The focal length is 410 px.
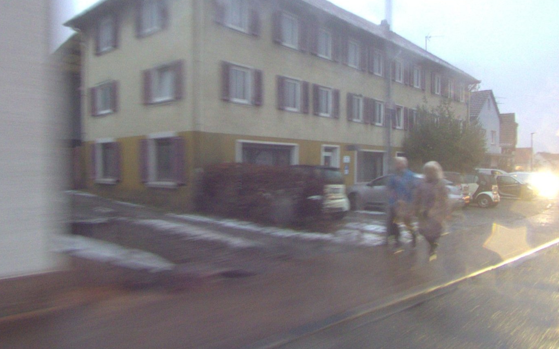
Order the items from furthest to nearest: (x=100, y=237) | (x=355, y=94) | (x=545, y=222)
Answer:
(x=355, y=94) → (x=545, y=222) → (x=100, y=237)

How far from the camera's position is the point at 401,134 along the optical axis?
22950 millimetres

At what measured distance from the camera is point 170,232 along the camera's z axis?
8.76 m

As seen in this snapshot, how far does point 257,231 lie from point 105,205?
620 cm

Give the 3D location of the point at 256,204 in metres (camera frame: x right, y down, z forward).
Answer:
(-0.64, 0.79, 11.04)

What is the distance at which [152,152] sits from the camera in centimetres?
1358

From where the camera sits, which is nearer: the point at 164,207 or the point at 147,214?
the point at 147,214

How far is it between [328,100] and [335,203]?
7.52 metres

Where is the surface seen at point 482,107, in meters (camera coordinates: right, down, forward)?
(17.76, -5.73, 38.10)

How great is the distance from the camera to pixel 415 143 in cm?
2304

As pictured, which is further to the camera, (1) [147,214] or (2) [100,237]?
(1) [147,214]

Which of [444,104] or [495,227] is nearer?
[495,227]

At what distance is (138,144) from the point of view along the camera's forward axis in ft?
46.0

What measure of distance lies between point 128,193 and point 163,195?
7.46 ft

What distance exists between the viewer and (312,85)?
16.7 metres

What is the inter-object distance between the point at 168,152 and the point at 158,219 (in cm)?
362

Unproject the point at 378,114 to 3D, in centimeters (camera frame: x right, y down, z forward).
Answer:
(492, -294, 2116)

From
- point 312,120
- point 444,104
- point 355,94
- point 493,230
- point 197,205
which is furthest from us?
point 444,104

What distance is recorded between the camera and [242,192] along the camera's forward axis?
1102 centimetres

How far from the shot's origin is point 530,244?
948cm

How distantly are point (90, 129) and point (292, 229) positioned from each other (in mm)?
11503

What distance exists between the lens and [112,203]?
13.5 meters

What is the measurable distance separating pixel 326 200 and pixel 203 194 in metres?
4.06
